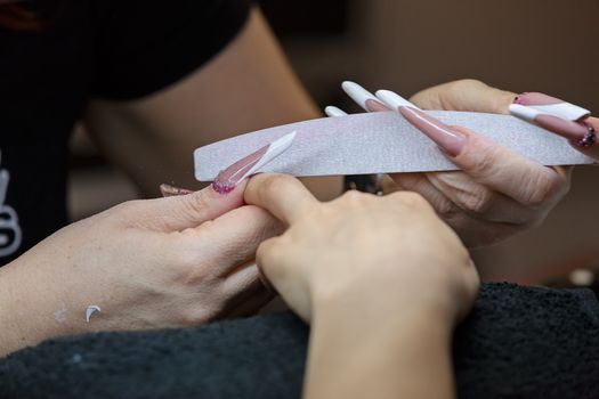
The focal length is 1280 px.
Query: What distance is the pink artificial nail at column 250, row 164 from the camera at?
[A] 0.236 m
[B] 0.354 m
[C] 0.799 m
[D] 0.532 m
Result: [D] 0.532 m
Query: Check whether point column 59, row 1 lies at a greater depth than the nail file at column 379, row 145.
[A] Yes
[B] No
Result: [A] Yes
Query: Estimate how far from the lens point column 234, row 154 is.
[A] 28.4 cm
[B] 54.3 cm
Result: [B] 54.3 cm
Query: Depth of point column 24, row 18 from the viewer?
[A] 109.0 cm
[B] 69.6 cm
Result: [B] 69.6 cm
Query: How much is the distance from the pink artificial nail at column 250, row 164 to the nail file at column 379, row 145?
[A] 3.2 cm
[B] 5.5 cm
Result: [B] 5.5 cm
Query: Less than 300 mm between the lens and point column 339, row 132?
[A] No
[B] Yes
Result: [A] No
